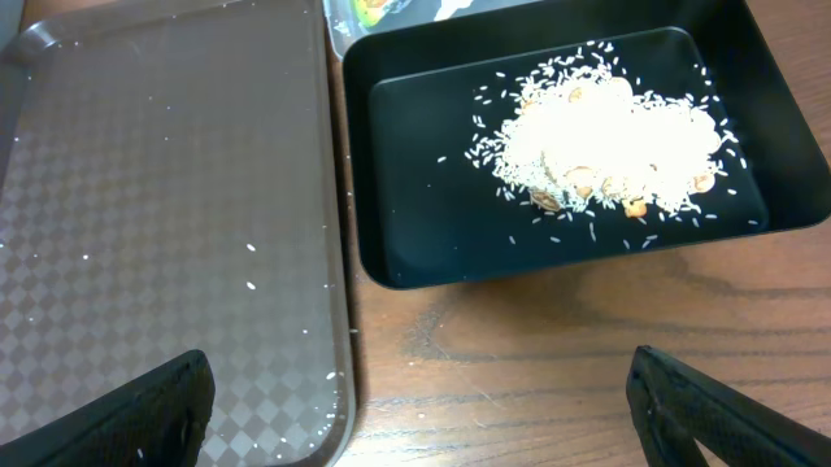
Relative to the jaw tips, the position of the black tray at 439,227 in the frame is higher.
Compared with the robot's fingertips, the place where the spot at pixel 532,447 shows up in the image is lower.
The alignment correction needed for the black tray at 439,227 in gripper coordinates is 2 centimetres right and 5 centimetres down.
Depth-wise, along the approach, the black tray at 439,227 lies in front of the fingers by 20 centimetres.
